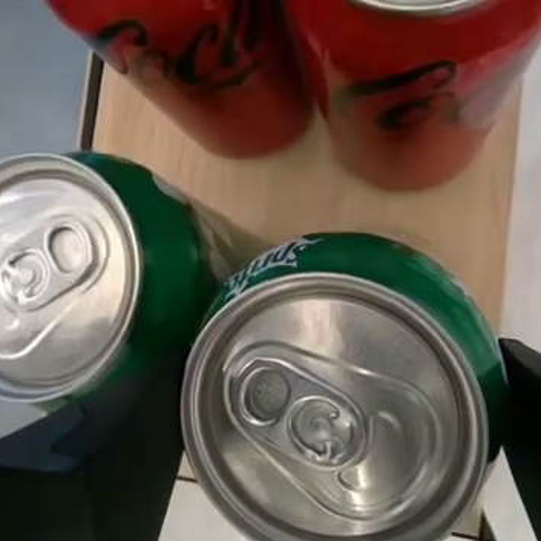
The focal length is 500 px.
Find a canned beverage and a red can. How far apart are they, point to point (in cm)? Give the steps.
Canned beverage: at (345, 383), depth ≈ 8.4 cm
Red can: at (201, 51), depth ≈ 13.4 cm
Difference in the image plane ≈ 8.6 cm
Depth difference = 13.4 - 8.4 = 5.0 cm
Distance = √(difference in the image plane² + depth difference²) = √(8.6² + 5.0²) = 9.9 cm
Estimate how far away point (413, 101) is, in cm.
12.1
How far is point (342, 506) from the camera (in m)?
0.085
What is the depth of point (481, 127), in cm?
15.5
